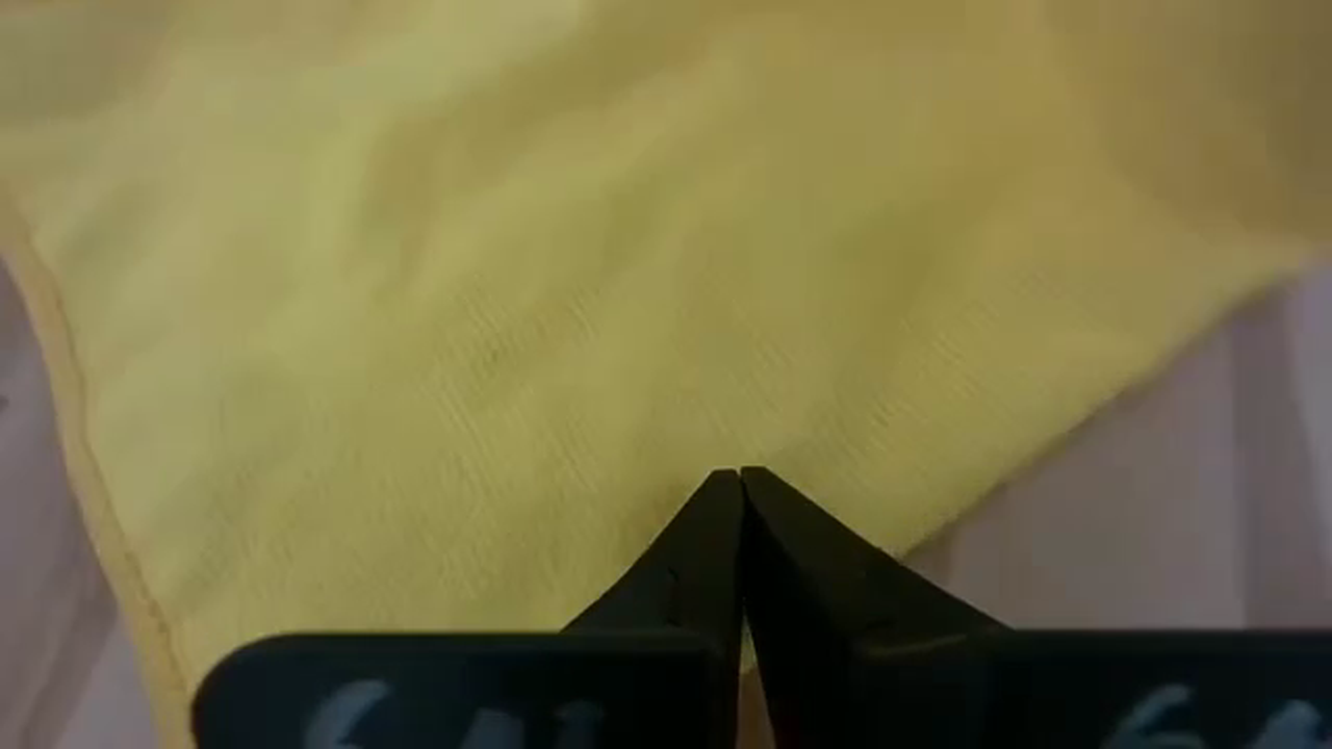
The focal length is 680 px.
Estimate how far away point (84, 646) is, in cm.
11.3
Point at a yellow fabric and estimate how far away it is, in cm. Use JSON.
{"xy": [479, 261], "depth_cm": 12.4}
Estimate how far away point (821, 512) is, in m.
0.086
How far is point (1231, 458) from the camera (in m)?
0.111
